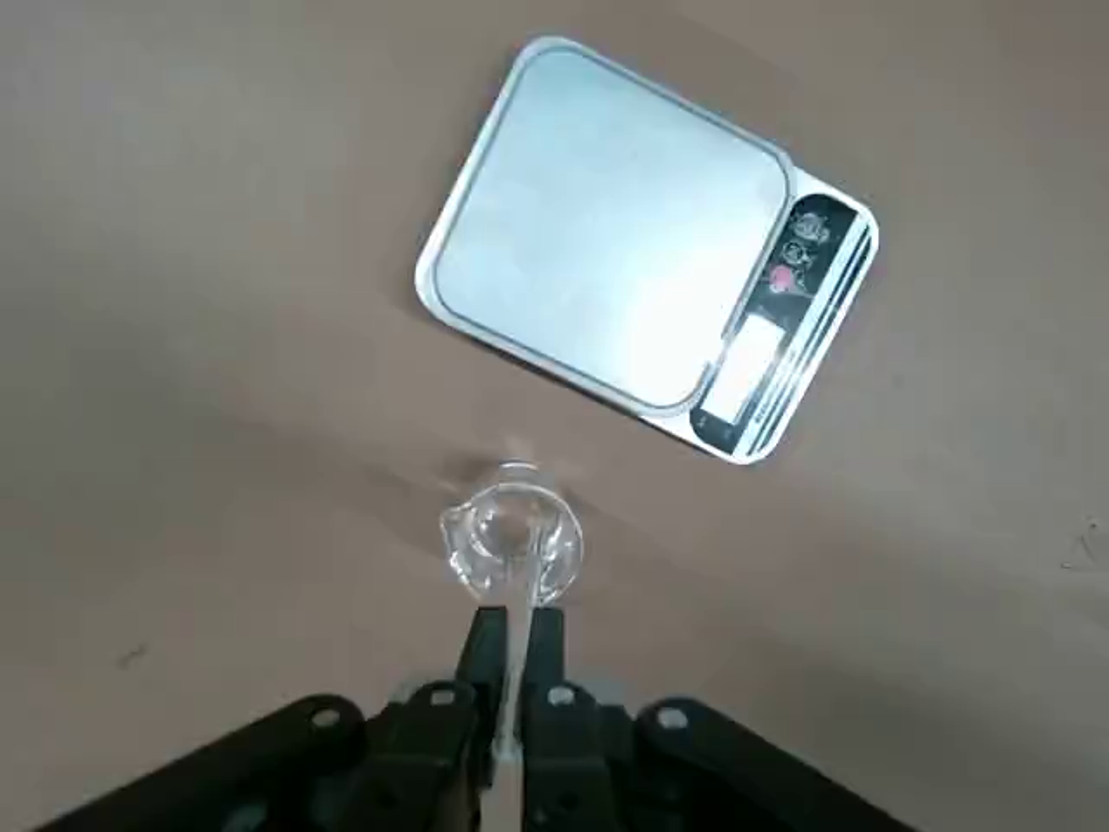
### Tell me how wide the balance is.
20.1 cm

